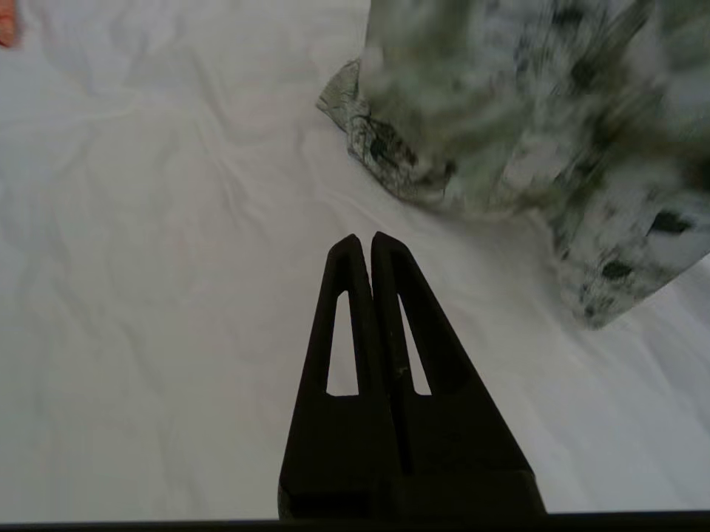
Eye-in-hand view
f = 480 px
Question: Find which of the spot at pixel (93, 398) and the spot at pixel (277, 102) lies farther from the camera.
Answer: The spot at pixel (277, 102)

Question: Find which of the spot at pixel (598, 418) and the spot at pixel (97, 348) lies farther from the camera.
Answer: The spot at pixel (598, 418)

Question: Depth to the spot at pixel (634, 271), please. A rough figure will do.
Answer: Roughly 303 mm

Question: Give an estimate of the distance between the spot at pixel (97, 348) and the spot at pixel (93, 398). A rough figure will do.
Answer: Roughly 34 mm

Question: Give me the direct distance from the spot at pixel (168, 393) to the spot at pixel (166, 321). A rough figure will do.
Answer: Roughly 51 mm

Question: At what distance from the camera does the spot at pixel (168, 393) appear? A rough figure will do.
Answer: Roughly 302 mm

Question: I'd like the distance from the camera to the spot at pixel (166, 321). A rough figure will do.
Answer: Roughly 324 mm

